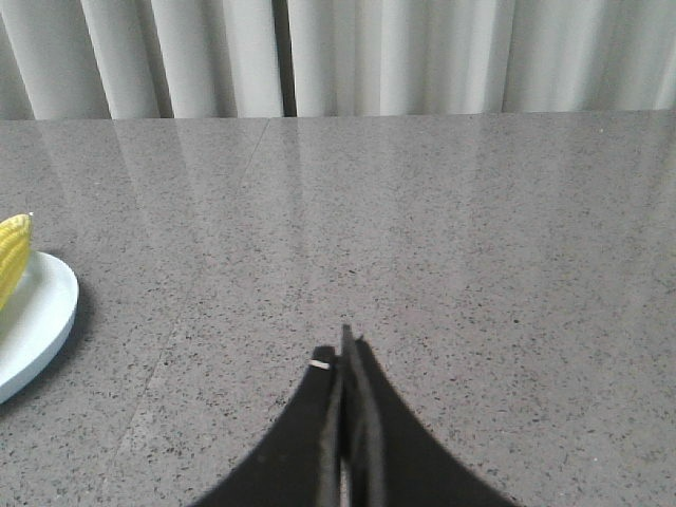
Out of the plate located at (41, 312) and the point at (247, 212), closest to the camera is the plate located at (41, 312).
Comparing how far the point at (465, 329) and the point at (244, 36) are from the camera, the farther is the point at (244, 36).
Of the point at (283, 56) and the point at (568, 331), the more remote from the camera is the point at (283, 56).
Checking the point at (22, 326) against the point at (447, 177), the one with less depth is the point at (22, 326).
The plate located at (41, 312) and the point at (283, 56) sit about 460 mm from each other.
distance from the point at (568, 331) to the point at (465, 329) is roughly 67 mm
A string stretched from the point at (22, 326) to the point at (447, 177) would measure 396 mm.
